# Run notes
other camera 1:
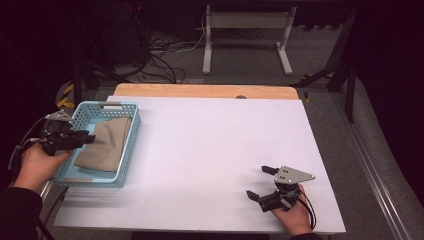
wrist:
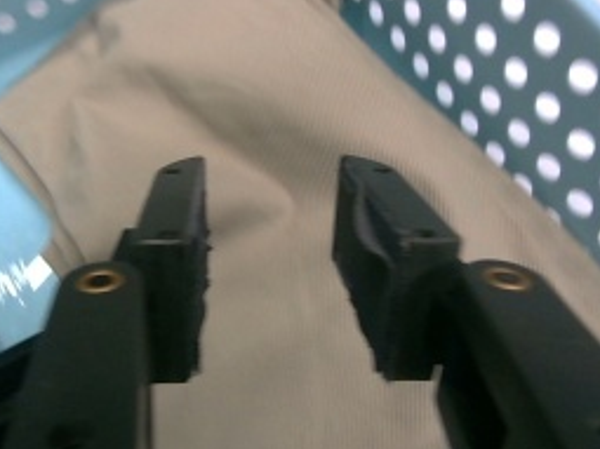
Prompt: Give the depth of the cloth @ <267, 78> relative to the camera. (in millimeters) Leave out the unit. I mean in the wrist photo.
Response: 195

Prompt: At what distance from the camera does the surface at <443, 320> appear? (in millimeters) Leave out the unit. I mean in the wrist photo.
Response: 81

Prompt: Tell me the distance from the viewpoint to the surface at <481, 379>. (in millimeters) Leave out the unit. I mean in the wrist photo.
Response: 70

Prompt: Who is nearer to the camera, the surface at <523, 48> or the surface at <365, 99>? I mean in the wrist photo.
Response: surface at <523, 48>

